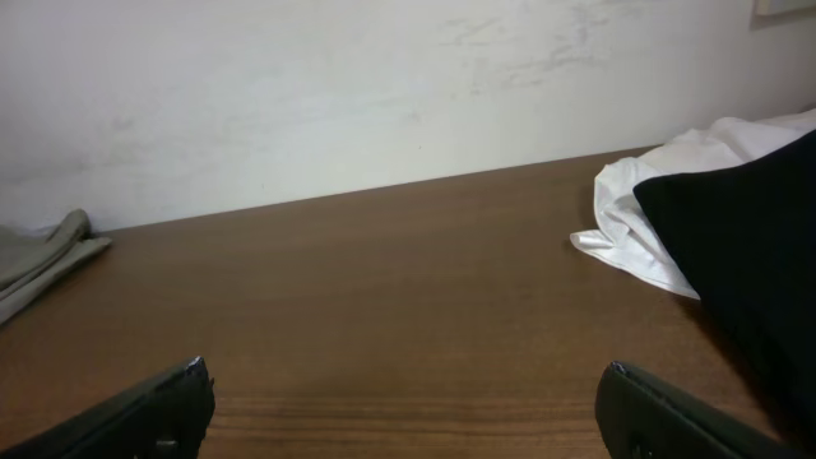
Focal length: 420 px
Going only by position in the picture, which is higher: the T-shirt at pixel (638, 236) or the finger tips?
the T-shirt at pixel (638, 236)
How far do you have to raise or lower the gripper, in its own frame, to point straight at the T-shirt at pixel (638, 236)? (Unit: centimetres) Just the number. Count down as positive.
10.0
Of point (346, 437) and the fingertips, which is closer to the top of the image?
the fingertips
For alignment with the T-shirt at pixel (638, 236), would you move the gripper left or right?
right
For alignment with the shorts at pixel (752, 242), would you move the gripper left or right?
right
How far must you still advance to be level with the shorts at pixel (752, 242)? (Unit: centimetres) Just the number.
23.3
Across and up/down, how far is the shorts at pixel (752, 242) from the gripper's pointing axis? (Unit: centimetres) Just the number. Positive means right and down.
(28.6, 8.0)
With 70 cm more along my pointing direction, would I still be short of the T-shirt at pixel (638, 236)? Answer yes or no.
no
